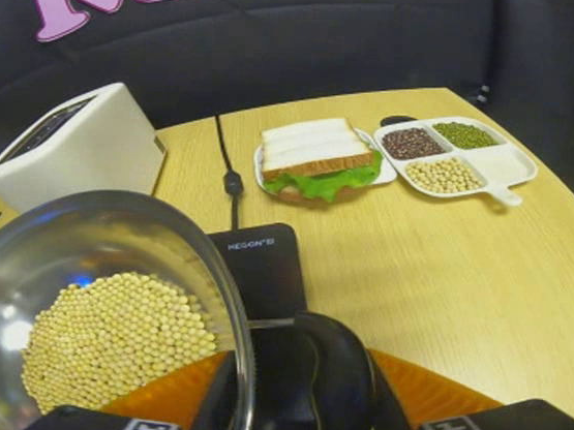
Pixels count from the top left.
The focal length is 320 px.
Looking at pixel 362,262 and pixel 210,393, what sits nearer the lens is pixel 210,393.
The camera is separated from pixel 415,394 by 8.3 cm.
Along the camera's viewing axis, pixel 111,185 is 26.8 cm out.
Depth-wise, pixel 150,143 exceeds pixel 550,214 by 12.3 cm.
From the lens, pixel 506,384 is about 14.3 cm away.
